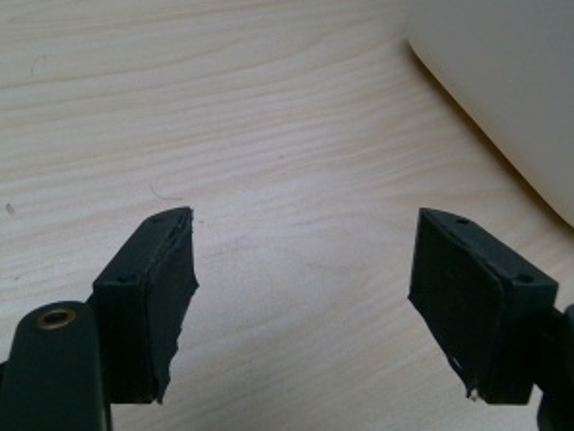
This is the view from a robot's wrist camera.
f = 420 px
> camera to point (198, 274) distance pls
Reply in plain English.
The distance between the lens and point (198, 274) is 14.7 cm.
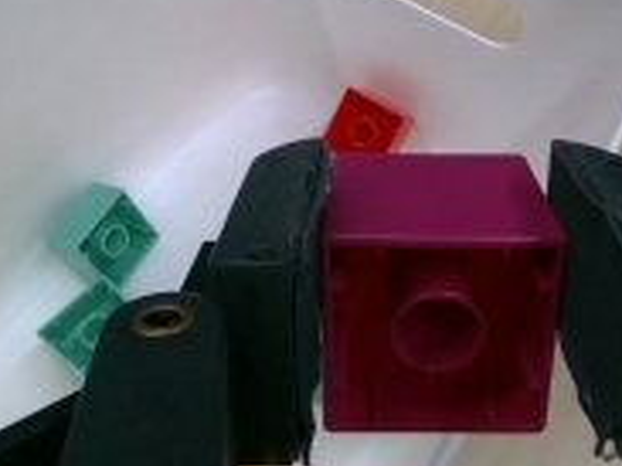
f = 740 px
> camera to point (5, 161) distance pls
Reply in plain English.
The distance between the lens and point (5, 161) is 26.9 cm.
